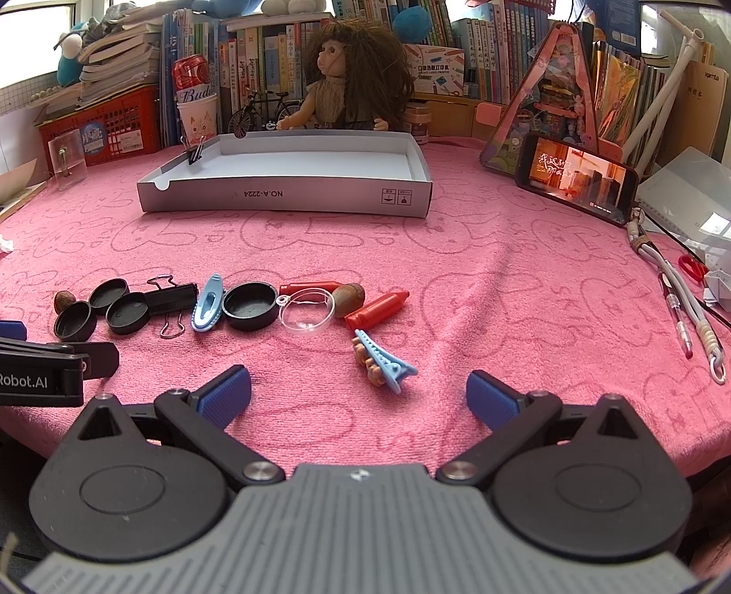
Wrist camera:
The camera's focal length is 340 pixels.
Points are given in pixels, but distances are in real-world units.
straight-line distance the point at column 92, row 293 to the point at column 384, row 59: 19.0 in.
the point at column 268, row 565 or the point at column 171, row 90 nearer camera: The point at column 268, row 565.
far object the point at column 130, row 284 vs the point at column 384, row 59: The point at column 384, row 59.
